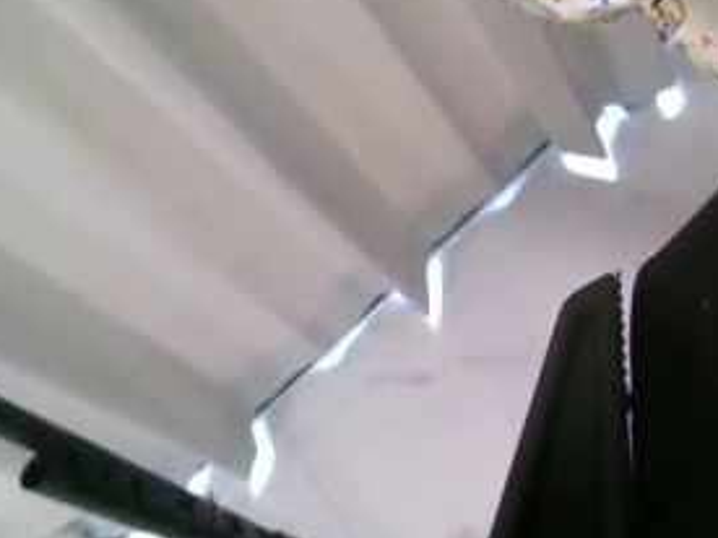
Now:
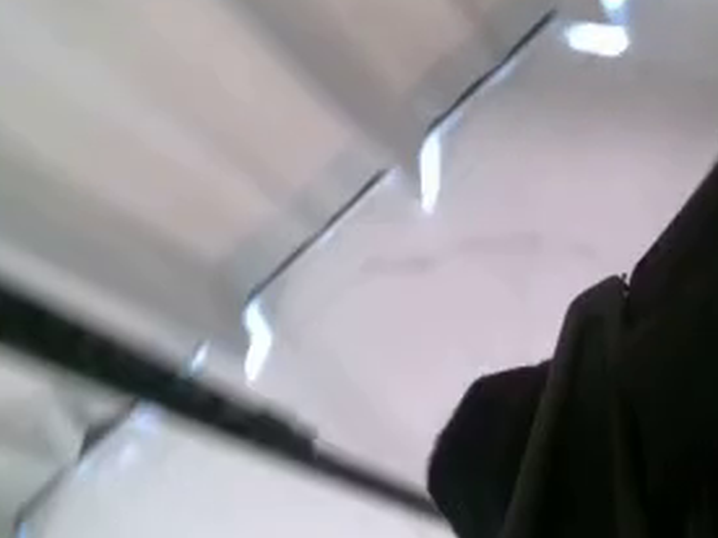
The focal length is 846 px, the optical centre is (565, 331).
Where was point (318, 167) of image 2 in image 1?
[326, 289]
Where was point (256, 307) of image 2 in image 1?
[261, 425]
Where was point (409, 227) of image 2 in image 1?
[413, 343]
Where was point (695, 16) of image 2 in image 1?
[678, 141]
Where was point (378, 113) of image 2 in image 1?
[383, 239]
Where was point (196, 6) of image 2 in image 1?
[217, 148]
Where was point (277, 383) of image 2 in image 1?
[280, 500]
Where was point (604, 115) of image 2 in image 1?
[597, 237]
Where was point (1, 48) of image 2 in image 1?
[36, 191]
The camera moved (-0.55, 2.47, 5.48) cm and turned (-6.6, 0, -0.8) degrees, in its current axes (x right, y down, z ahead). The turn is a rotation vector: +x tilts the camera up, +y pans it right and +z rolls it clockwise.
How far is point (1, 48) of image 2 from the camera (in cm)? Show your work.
Match in image 1: (36, 191)
Lens distortion: too large to triangulate
Depth by eye ≈ 97.0 cm
